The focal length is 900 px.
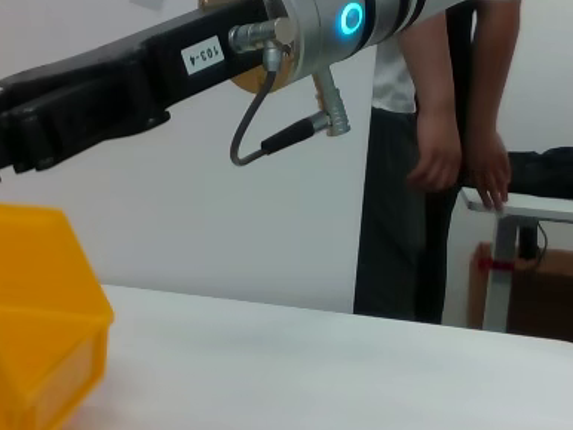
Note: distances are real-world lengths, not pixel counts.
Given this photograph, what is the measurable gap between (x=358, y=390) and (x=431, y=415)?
0.05 m

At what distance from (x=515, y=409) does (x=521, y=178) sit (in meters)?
1.57

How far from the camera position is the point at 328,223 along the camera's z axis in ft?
2.65

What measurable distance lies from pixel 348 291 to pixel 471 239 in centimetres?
196.9

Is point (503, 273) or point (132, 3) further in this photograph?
point (503, 273)

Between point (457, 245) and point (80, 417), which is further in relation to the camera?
point (457, 245)

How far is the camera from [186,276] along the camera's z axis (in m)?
0.83

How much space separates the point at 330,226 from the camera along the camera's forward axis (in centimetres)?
80.9

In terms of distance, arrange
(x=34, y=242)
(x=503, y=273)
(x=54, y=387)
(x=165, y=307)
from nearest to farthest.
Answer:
1. (x=54, y=387)
2. (x=34, y=242)
3. (x=165, y=307)
4. (x=503, y=273)

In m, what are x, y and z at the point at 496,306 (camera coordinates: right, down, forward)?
(0.510, 0.222, 2.245)

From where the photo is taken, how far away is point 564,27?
2.58 meters

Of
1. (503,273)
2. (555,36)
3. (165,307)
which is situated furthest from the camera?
(555,36)

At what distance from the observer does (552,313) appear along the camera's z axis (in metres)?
2.43

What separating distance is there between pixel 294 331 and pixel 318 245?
4.40 inches

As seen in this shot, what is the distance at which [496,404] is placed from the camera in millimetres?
608

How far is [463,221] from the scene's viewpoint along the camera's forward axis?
2718mm

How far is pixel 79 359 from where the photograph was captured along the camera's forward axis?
479 millimetres

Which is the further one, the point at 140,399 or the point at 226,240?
the point at 226,240

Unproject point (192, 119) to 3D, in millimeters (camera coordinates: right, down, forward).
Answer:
(-84, -86, 801)

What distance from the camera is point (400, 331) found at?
74.7 cm

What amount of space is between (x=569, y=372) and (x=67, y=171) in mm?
456

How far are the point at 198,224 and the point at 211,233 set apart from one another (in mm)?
15

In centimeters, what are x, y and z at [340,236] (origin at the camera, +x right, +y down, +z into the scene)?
(4.8, 1.9, 81.1)
